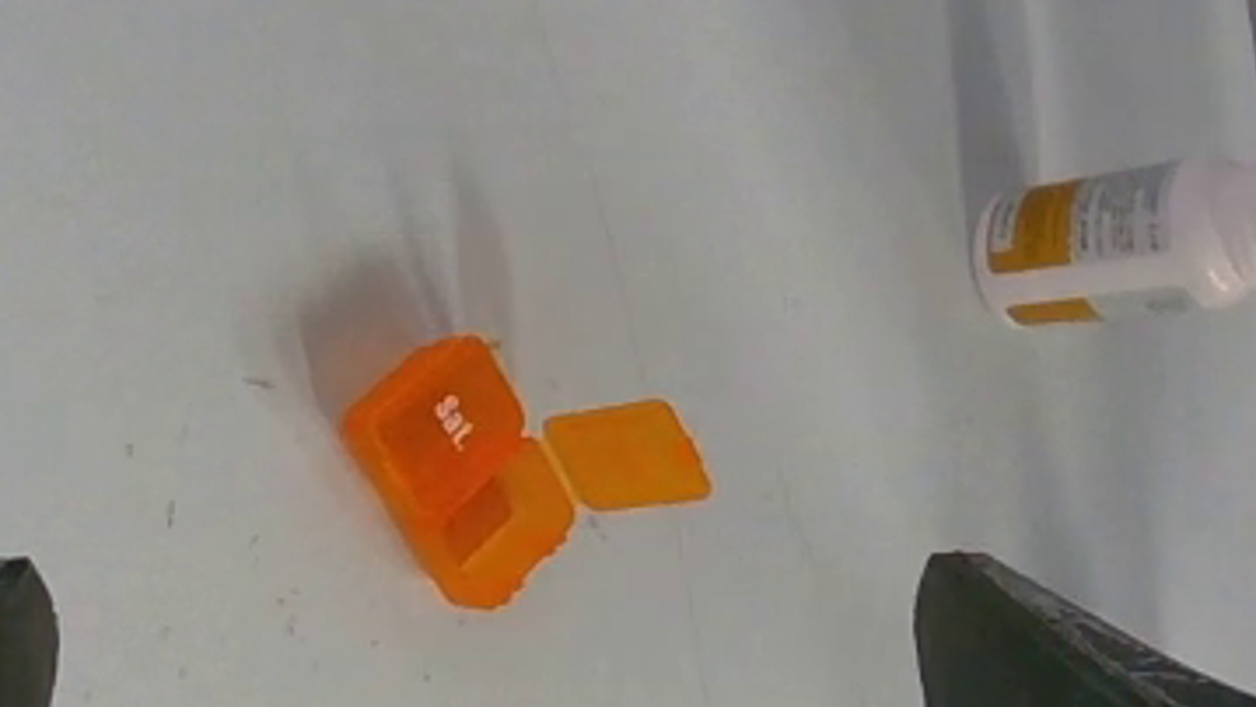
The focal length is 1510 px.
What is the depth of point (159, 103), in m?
0.33
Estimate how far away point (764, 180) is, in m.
0.46
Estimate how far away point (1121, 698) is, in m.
0.10
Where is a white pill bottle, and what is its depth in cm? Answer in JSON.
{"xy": [1138, 243], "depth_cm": 48.7}
